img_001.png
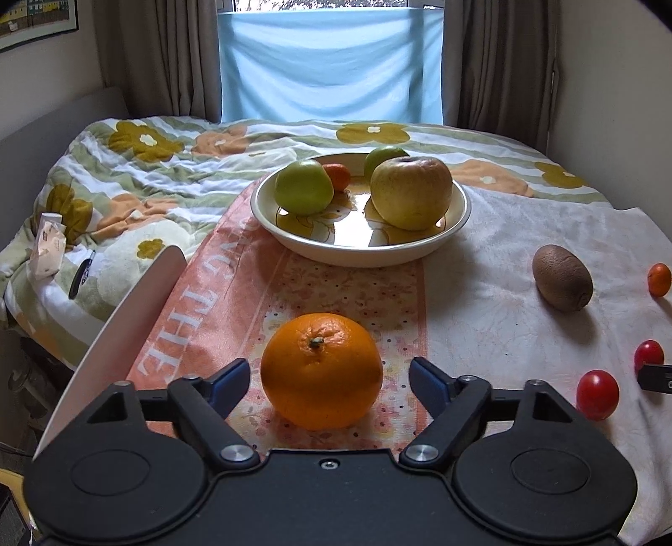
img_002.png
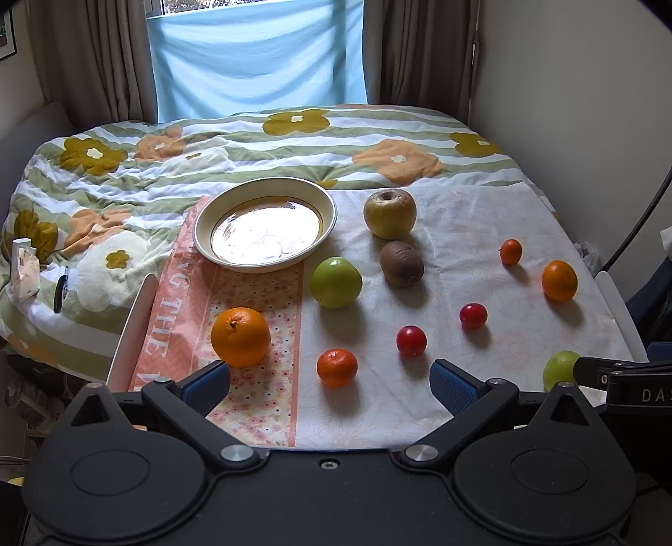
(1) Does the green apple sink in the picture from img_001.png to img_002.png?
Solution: yes
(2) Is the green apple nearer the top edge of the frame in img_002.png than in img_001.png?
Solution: no
